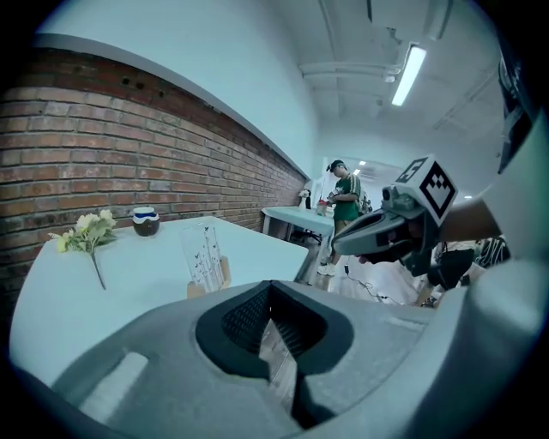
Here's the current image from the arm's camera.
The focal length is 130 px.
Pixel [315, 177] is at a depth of 9.8 ft.
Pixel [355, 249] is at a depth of 0.5 ft.
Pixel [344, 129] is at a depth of 8.1 ft.
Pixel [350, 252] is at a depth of 0.5 ft.
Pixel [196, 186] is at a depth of 2.4 ft.
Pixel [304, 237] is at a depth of 9.9 ft.
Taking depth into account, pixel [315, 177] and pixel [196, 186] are 9.3 ft apart.
